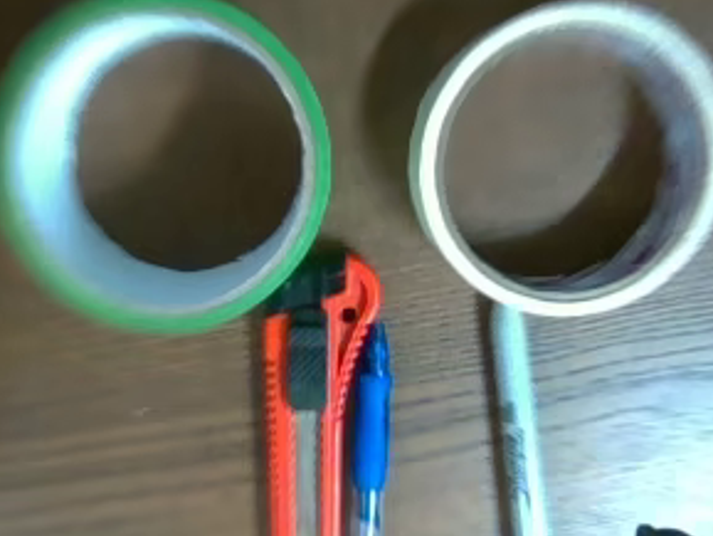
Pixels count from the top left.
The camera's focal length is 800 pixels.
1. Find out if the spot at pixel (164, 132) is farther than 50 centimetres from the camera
no
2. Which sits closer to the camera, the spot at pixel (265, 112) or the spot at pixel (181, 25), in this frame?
the spot at pixel (181, 25)
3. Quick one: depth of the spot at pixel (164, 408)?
27.1 centimetres
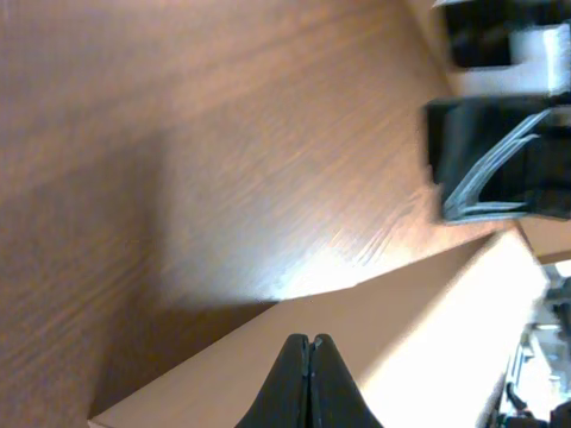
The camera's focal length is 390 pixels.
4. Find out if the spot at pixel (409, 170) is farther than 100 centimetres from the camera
no
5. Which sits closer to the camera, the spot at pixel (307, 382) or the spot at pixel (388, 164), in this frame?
the spot at pixel (307, 382)
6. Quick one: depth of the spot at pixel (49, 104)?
30.7 centimetres
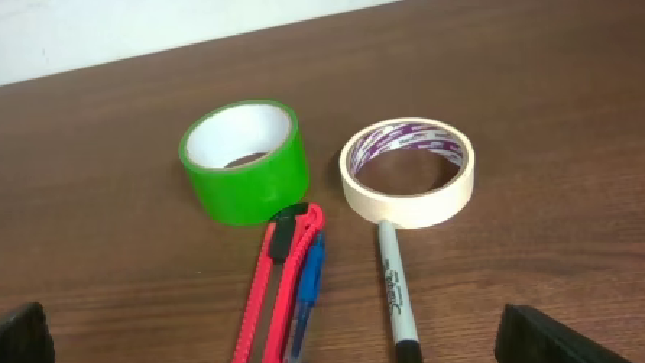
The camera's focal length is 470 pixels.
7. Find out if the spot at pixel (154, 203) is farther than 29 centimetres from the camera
yes
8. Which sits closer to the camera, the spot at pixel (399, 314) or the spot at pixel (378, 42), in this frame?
the spot at pixel (399, 314)
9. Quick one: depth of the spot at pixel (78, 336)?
28.8 centimetres
